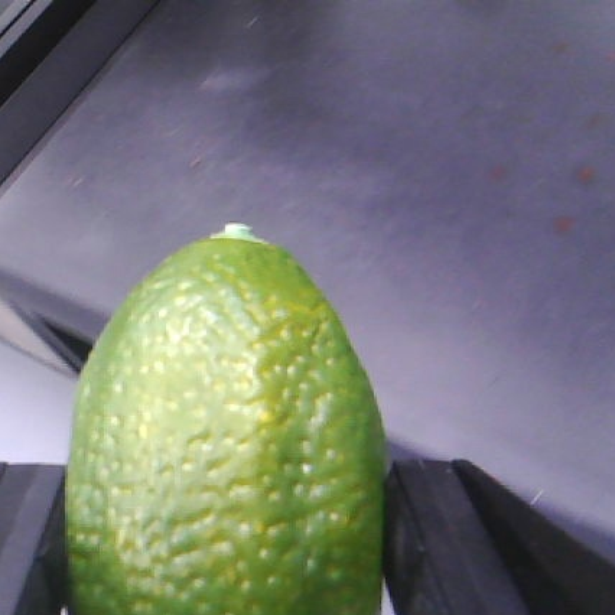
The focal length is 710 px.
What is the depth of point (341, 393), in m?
0.119
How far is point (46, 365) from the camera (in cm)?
144.0
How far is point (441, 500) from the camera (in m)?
0.105
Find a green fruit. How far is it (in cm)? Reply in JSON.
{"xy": [224, 477], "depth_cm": 10.5}
